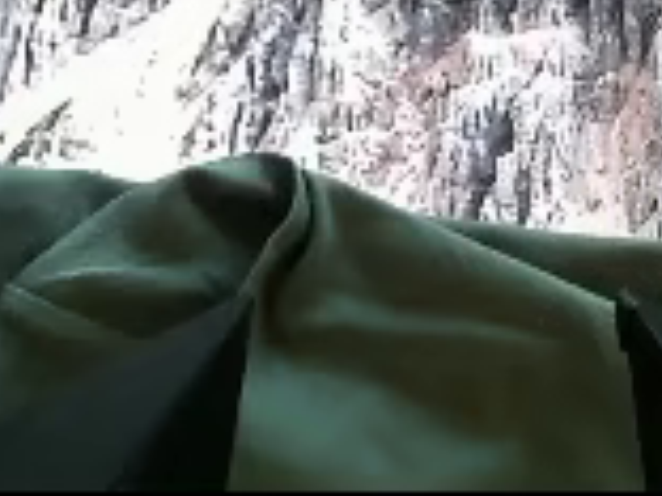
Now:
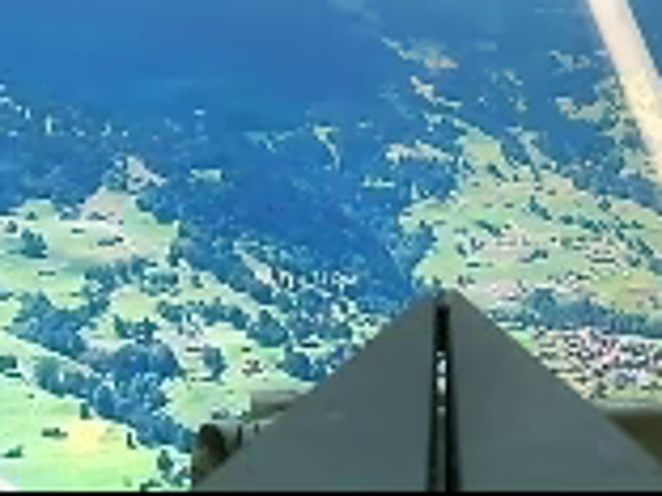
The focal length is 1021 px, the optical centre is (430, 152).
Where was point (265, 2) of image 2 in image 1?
out of view
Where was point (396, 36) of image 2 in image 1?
out of view
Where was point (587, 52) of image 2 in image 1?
out of view
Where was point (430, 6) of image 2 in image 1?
out of view
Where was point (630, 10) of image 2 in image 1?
out of view
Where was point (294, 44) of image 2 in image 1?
out of view
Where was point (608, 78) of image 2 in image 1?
out of view
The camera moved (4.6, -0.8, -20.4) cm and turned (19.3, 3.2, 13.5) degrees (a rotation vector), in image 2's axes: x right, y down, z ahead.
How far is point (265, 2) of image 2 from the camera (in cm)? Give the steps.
Same point in image 1: out of view, so can't triangulate
Depth by eye ≈ 64.9 cm
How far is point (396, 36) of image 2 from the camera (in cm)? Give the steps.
Same point in image 1: out of view, so can't triangulate
Depth by eye ≈ 67.1 cm
